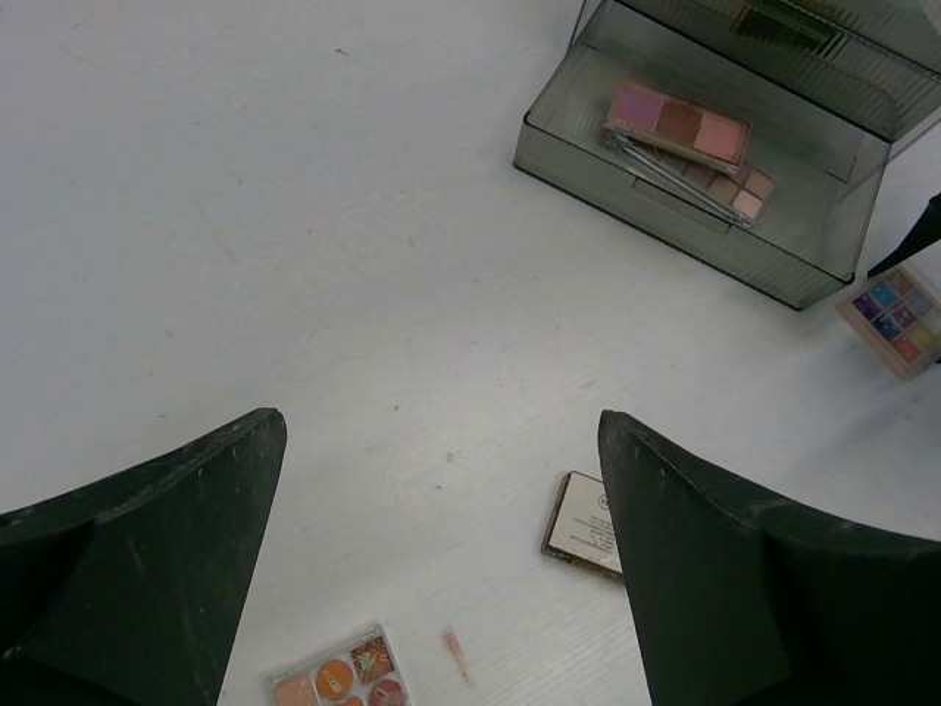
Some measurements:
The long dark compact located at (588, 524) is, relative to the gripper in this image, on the right.
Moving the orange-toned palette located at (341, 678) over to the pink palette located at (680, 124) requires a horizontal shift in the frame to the right.
